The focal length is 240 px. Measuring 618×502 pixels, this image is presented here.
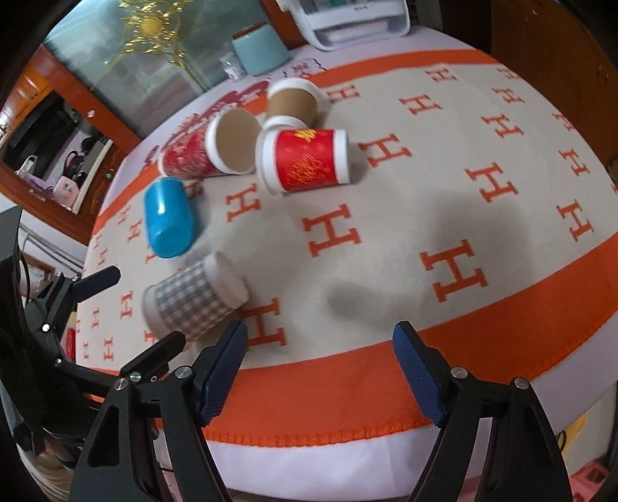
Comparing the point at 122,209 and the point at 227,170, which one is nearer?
the point at 227,170

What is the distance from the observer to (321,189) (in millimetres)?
236

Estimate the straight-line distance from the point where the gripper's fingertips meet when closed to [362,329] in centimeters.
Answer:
6.1

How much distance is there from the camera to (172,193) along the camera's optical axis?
25.5cm

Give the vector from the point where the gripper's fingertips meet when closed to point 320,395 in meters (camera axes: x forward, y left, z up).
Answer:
(0.041, 0.000, -0.068)

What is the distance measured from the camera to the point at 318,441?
6.11 inches

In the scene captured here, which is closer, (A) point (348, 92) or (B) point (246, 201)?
(B) point (246, 201)

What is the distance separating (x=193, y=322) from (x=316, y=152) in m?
0.18

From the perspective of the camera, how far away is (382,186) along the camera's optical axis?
216 mm

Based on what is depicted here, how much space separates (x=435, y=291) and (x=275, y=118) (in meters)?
0.24

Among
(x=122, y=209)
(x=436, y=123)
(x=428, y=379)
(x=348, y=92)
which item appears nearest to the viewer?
(x=428, y=379)

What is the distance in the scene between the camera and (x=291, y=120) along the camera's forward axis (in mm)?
225

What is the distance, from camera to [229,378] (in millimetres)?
83

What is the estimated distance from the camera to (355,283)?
193mm

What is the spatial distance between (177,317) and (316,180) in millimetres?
172

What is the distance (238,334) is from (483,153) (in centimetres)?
28.1

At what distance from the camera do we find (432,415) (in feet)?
0.20

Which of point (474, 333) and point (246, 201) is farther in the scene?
point (246, 201)

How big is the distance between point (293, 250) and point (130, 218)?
1.378ft

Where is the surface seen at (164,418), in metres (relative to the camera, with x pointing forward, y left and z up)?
(0.047, 0.045, -0.045)

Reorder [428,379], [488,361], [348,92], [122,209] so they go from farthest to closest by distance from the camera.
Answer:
[122,209] > [348,92] > [488,361] > [428,379]

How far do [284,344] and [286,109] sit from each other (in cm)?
24.8

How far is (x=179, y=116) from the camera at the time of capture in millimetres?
520

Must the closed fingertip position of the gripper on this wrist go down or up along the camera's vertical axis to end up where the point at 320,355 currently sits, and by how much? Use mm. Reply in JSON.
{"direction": "down", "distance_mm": 36}

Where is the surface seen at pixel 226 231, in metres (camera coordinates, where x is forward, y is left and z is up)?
(0.259, 0.109, 0.039)

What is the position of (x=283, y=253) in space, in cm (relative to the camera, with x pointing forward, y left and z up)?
(22.4, 3.4, 1.1)

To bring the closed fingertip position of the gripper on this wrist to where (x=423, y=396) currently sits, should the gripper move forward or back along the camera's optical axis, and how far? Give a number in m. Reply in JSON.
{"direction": "back", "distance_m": 0.058}
